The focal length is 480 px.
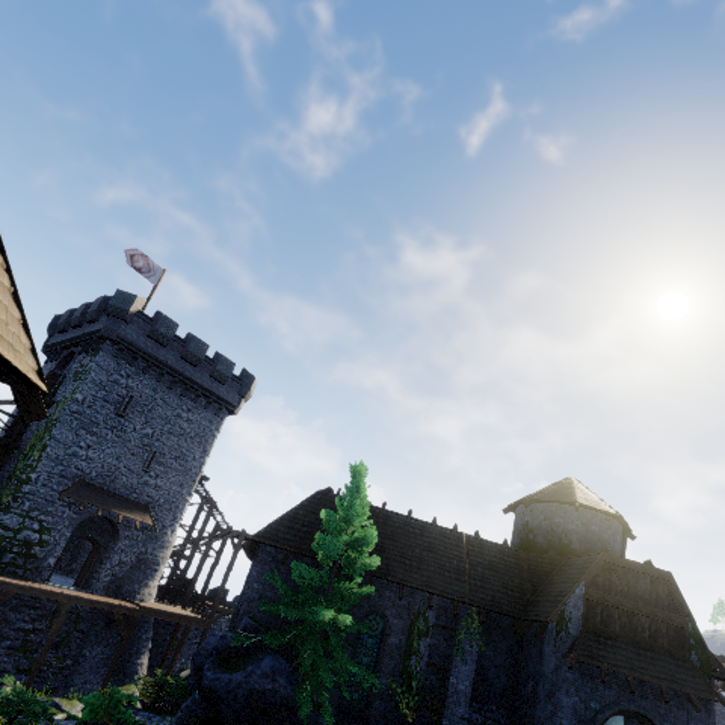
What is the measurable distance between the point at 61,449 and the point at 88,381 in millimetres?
4238

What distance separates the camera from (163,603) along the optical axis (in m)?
33.9

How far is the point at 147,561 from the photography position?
102 feet

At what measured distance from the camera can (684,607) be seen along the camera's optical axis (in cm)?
1816

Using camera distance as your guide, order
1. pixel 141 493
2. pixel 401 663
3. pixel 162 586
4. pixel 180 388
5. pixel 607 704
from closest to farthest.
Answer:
pixel 607 704 < pixel 401 663 < pixel 141 493 < pixel 180 388 < pixel 162 586

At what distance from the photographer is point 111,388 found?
31.0 m

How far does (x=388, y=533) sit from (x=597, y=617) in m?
9.12

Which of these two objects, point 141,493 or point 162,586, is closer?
point 141,493

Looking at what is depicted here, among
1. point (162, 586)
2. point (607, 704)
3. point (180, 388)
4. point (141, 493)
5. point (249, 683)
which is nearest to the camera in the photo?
point (249, 683)

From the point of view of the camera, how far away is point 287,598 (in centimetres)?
1688

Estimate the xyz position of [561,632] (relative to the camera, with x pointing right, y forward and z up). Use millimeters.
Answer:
(7536, 17207, -10238)

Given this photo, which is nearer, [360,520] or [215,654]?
[215,654]

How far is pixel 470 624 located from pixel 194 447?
23.0m

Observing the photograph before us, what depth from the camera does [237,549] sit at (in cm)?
3905

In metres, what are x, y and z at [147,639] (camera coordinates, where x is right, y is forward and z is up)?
(-13.37, 29.79, -17.41)

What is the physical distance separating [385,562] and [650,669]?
35.0ft

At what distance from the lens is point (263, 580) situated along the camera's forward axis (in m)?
19.6

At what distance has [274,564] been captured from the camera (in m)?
19.9

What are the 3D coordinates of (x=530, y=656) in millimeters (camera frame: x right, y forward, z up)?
(6977, 18777, -12172)

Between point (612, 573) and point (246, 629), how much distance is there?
14325 millimetres

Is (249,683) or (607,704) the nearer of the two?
(249,683)

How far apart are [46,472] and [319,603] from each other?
1974 cm

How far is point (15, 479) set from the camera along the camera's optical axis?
27544 millimetres
